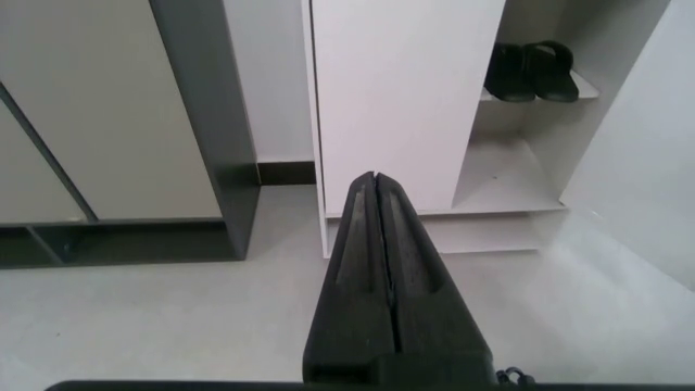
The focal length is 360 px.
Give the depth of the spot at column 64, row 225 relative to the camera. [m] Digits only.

0.692

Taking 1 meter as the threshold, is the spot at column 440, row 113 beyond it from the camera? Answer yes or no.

No

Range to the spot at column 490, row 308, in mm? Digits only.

718

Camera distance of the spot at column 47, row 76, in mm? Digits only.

495

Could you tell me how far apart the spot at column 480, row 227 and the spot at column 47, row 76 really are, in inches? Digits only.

32.1

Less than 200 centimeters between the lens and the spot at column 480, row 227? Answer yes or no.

Yes

